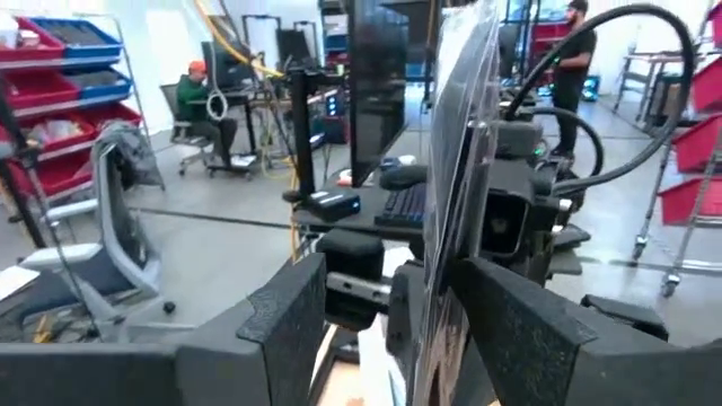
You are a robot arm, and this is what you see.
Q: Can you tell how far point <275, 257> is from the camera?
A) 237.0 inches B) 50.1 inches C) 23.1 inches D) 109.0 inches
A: D
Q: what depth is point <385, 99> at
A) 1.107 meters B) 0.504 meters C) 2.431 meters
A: A
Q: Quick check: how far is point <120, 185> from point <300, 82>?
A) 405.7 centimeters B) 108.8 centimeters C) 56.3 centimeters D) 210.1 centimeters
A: B
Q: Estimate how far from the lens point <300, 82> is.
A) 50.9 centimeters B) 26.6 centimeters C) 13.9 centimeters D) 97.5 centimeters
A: D
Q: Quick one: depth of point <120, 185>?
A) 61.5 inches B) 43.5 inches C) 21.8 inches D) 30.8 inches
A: A
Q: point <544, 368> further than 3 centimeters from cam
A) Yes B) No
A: A
